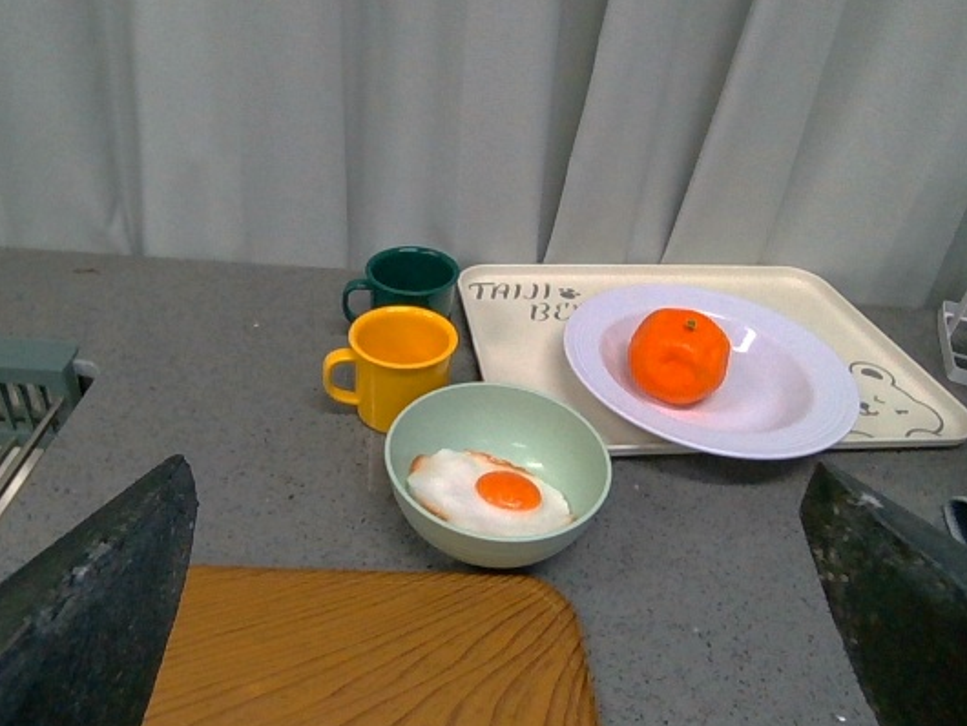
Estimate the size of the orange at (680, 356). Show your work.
Real size ≈ 7.3 cm
Opposite edges: (628, 356), (728, 356)
Size in the image = 728 − 628 = 100 px
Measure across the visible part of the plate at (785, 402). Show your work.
Real size ≈ 22.5 cm
Opposite edges: (564, 335), (857, 408)
Size in the image = √((857 − 564)² + (408 − 335)²) = 302 px
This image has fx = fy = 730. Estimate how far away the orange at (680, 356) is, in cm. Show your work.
Depth = focal length × real size ÷ size in the image = 730 × 7.3 ÷ 100 = 53.3 cm
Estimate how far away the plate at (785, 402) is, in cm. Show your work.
Depth = focal length × real size ÷ size in the image = 730 × 22.5 ÷ 302 = 54.4 cm
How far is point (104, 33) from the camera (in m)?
0.627
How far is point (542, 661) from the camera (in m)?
0.368
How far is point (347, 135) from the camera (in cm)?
66.6
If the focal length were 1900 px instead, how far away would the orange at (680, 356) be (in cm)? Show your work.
Depth = focal length × real size ÷ size in the image = 1900 × 7.3 ÷ 100 = 138.7 cm
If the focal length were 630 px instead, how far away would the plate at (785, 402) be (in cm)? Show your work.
Depth = focal length × real size ÷ size in the image = 630 × 22.5 ÷ 302 = 46.9 cm
